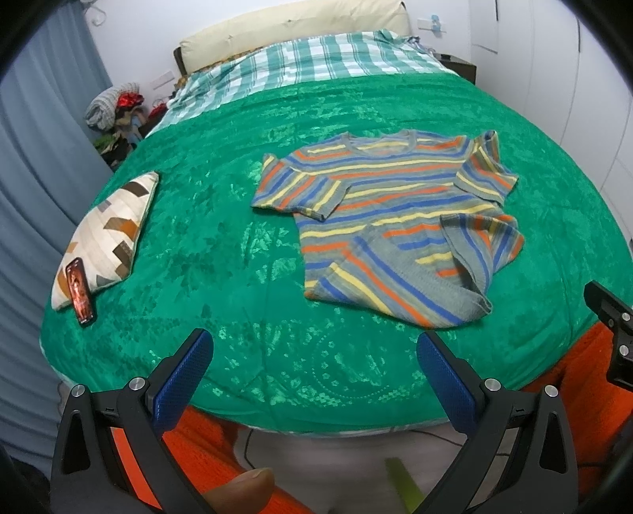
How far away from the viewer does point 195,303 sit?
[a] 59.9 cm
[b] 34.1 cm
b

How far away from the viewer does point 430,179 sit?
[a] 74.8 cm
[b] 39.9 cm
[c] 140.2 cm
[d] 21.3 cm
b

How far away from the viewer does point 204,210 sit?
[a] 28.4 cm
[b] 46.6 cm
b

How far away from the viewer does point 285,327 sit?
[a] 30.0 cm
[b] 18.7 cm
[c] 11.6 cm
a

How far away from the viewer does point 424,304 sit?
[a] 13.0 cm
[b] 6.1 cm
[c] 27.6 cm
c

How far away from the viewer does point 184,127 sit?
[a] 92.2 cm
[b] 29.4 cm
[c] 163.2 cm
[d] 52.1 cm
a

